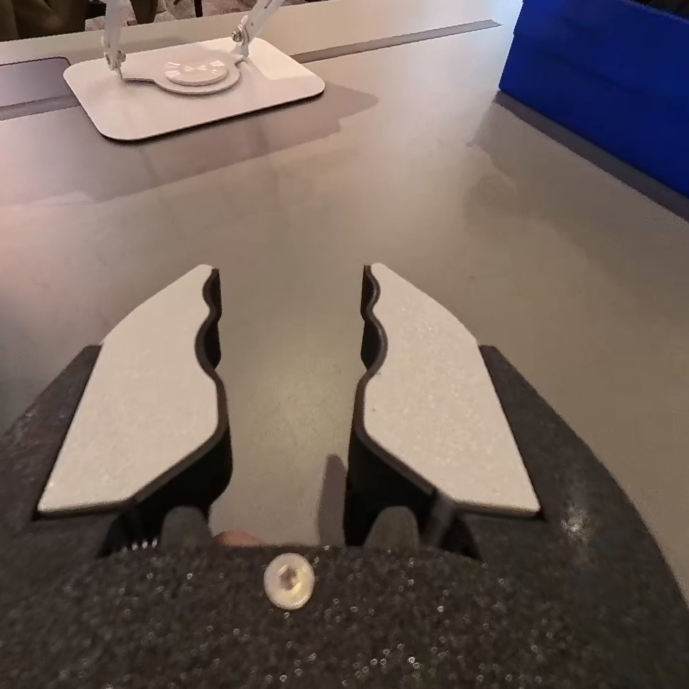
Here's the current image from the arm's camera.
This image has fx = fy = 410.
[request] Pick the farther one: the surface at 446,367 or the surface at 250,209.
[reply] the surface at 250,209
